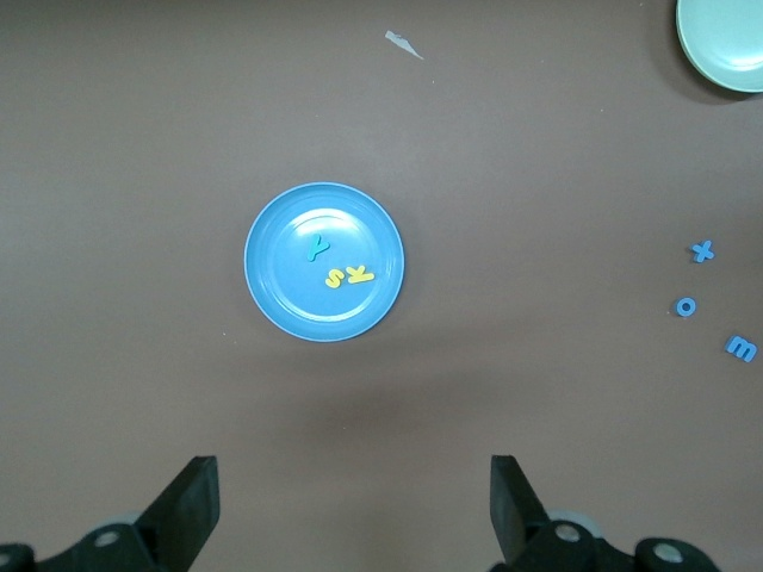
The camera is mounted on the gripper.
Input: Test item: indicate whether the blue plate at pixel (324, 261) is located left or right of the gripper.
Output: Left.
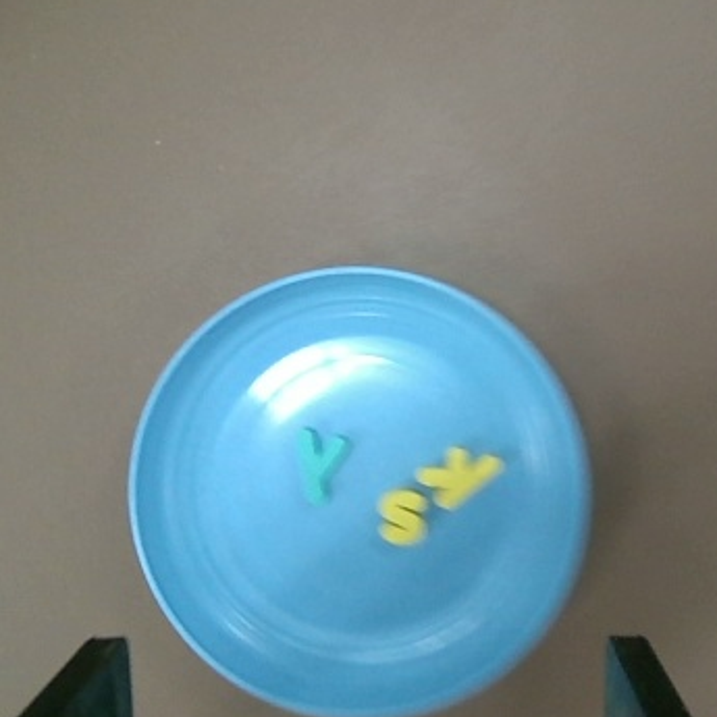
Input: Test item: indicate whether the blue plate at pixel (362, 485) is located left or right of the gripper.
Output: Left.
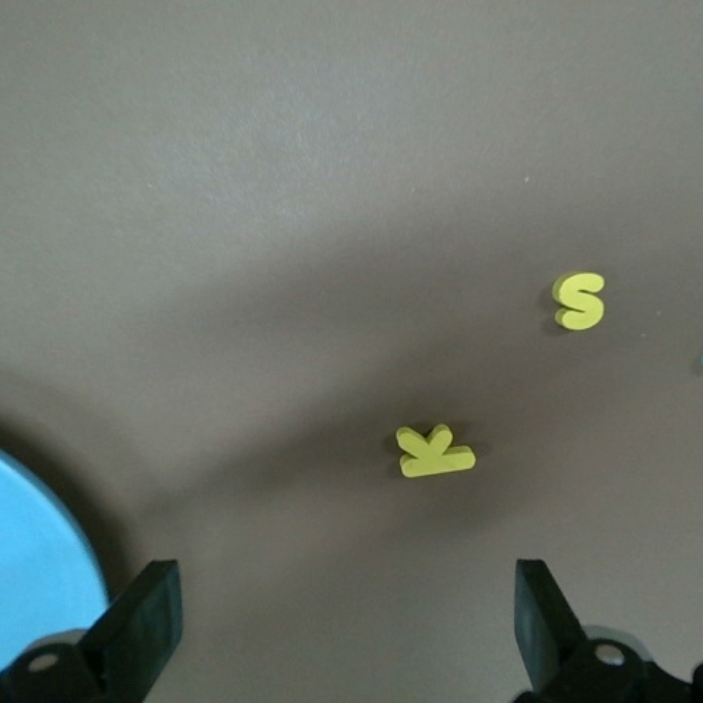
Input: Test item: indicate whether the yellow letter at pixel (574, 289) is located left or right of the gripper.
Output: Right.
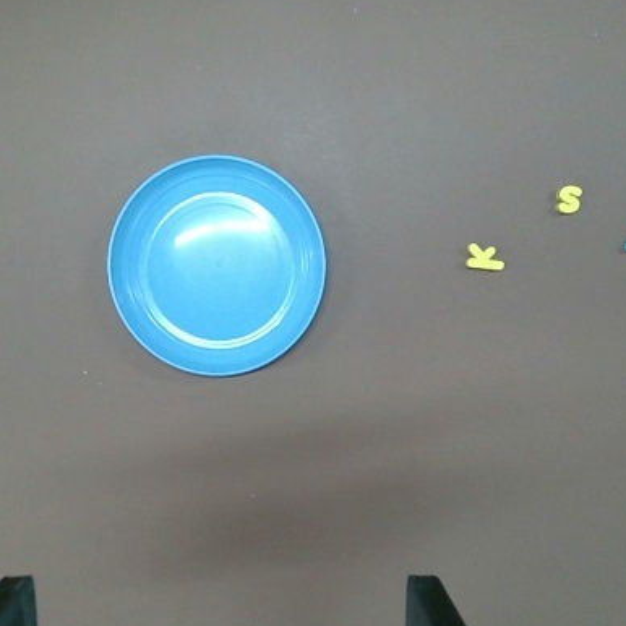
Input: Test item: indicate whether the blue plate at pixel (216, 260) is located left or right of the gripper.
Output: Left.
